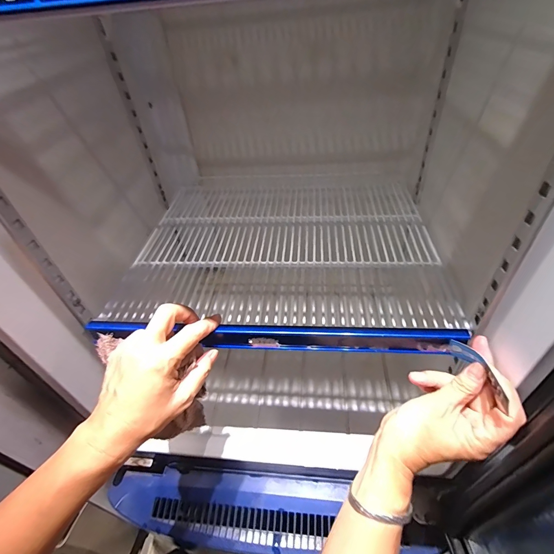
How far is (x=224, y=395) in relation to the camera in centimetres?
54.5

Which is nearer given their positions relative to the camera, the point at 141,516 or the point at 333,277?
the point at 141,516

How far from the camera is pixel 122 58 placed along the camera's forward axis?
1.481 ft

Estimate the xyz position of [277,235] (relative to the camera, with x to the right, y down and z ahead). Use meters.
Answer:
(0.001, -0.064, 0.490)

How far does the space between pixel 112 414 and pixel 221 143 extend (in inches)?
19.11

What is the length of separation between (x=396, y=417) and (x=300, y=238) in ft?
0.88

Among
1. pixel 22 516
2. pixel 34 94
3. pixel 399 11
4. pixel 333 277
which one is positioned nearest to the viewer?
pixel 22 516

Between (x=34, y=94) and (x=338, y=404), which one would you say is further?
(x=338, y=404)

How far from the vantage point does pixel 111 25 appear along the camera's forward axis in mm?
425

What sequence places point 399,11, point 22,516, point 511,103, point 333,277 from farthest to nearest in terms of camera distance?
point 333,277, point 399,11, point 511,103, point 22,516

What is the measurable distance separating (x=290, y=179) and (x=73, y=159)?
1.140ft

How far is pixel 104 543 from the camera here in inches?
22.38

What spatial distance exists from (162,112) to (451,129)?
0.45 meters

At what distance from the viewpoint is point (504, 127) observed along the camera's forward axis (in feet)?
0.95

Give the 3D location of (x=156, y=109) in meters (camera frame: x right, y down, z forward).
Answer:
(-0.206, -0.286, 0.542)

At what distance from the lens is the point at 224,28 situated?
0.47 metres

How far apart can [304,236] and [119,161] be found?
0.29 meters

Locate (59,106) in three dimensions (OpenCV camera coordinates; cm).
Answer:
(-24.1, -18.8, 35.1)

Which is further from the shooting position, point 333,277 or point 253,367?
point 333,277

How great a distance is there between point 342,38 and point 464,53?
18.4cm

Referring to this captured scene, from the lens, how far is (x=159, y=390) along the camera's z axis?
0.904 feet

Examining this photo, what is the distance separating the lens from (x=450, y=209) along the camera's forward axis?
406 mm

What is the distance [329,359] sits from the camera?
0.58 metres
